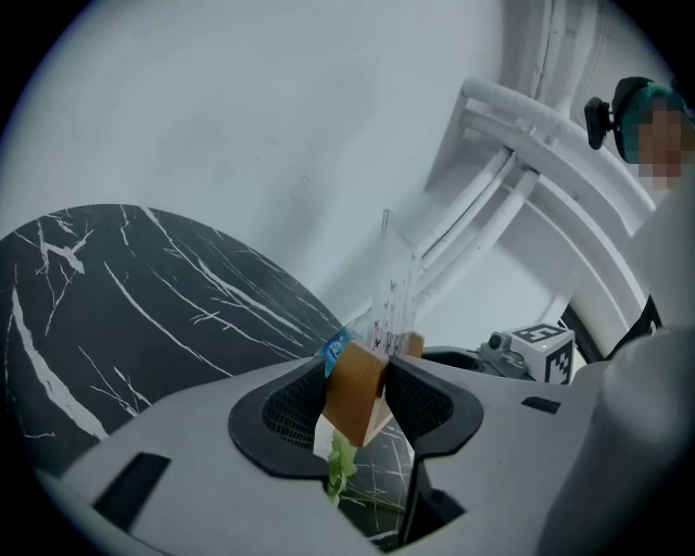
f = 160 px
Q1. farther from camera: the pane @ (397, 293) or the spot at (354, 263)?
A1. The spot at (354, 263)

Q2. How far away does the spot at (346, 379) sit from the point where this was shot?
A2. About 10.1 cm

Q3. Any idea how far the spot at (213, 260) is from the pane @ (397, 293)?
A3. About 39.3 cm

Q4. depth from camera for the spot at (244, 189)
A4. About 37.0 cm

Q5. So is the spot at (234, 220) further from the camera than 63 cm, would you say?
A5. No

